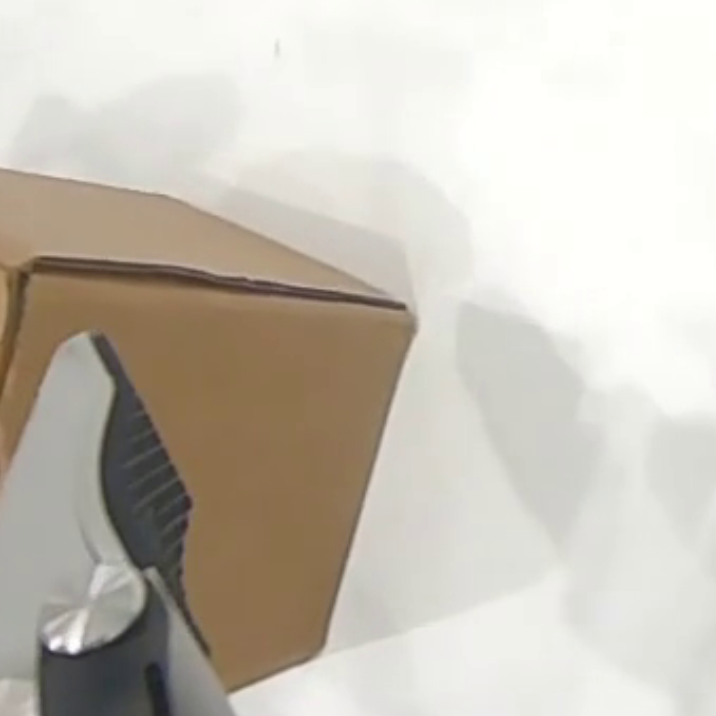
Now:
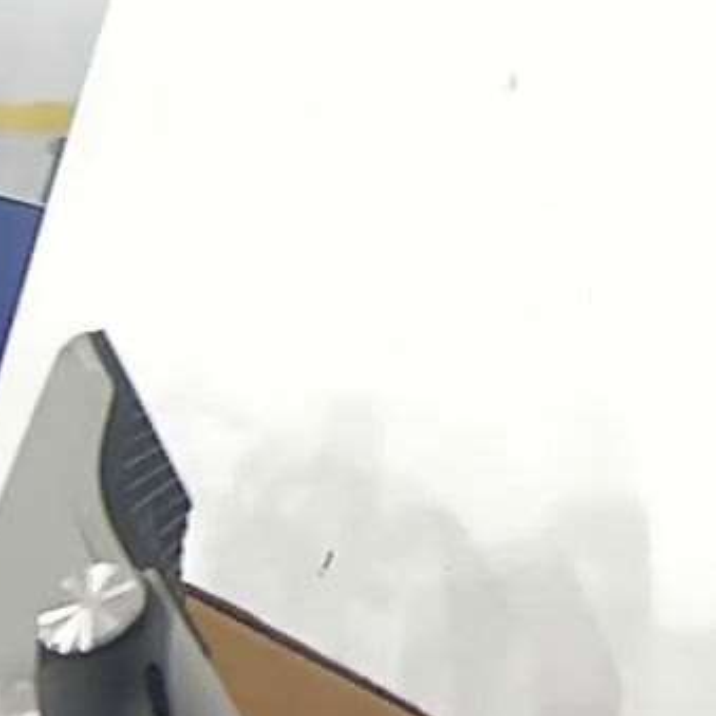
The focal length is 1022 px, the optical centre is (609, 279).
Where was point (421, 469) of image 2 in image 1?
[226, 89]
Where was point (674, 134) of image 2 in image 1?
out of view
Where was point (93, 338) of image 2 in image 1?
moved
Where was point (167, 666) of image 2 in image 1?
on the gripper
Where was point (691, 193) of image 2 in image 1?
out of view
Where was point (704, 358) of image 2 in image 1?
out of view
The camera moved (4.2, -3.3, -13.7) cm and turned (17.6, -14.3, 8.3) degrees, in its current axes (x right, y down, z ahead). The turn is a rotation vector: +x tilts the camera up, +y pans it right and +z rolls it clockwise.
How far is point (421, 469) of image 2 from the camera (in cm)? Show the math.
In image 1: (226, 89)
Lens distortion: too large to triangulate
Estimated depth ≈ 37.7 cm
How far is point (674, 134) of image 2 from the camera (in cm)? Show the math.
In image 1: out of view, so can't triangulate
Estimated depth ≈ 33.5 cm
